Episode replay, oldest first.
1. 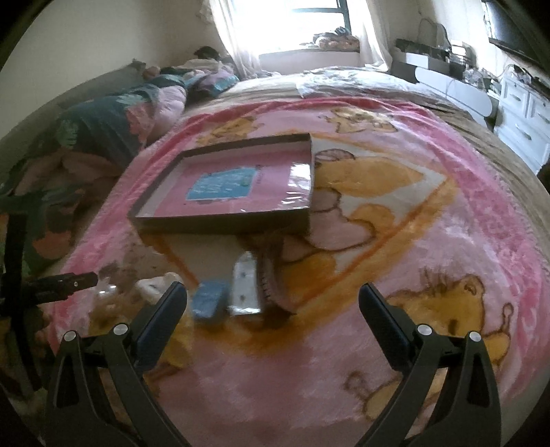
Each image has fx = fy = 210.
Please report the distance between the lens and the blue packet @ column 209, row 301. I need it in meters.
0.183

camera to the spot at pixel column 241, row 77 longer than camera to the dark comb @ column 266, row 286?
Yes.

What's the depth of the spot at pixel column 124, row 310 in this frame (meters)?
0.204

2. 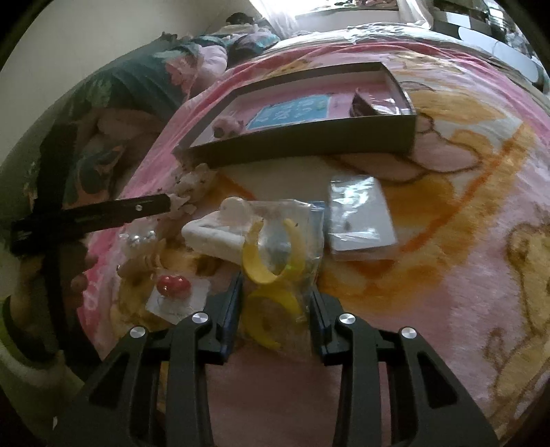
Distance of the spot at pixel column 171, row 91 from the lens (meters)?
0.447

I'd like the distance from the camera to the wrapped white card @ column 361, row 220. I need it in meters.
0.127

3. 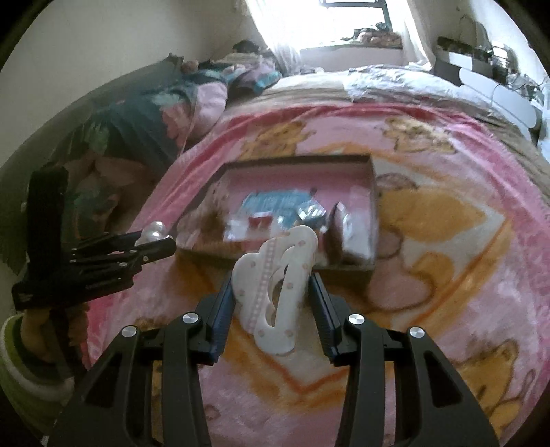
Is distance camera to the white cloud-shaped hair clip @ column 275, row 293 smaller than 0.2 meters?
Yes.

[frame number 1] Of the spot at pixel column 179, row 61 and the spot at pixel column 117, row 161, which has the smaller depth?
spot at pixel column 117, row 161

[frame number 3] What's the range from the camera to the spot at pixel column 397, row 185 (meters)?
0.305

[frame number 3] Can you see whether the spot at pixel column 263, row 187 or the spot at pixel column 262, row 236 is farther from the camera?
spot at pixel column 263, row 187

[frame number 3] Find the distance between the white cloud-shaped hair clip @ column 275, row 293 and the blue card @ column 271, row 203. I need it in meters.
0.250

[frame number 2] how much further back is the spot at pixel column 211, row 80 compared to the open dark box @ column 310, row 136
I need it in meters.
0.485

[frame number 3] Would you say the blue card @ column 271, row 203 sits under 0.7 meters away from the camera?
Yes.

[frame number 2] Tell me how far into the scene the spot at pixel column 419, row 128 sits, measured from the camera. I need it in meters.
0.176

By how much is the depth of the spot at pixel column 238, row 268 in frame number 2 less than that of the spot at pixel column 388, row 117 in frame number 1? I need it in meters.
0.335

